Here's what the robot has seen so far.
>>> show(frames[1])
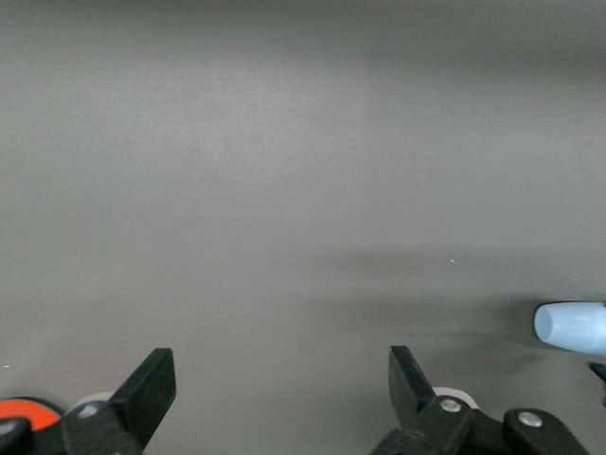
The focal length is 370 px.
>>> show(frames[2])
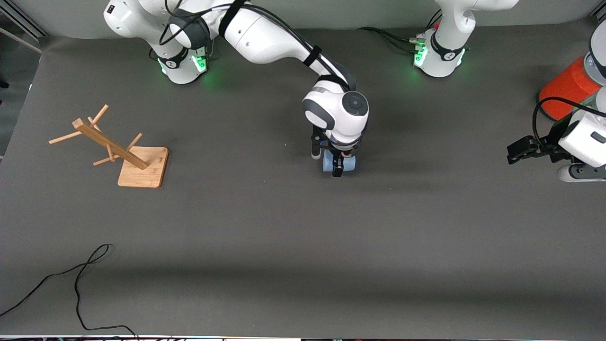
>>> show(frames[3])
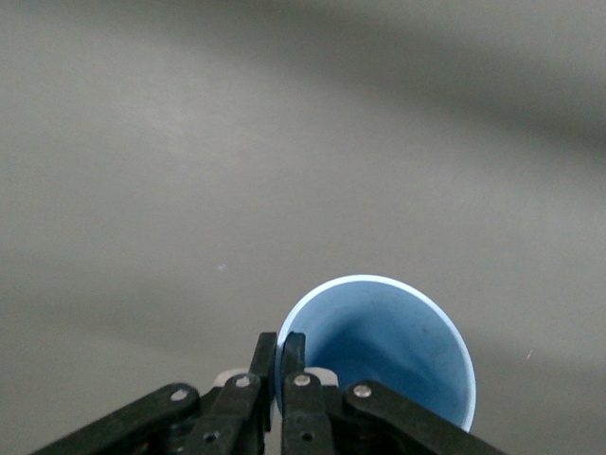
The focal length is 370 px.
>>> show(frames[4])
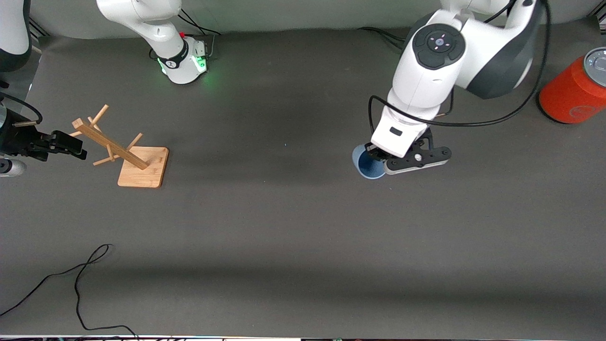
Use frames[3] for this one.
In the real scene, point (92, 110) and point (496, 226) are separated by 56.5cm, point to point.
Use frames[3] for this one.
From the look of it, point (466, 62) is 49.1cm from the camera.
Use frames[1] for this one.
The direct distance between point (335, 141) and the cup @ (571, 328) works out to 41.4cm.
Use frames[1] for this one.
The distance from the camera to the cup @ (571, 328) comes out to 49.6cm.
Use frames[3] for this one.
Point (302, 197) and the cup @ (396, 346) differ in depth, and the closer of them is the cup @ (396, 346).
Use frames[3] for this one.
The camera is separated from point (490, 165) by 49.9cm.
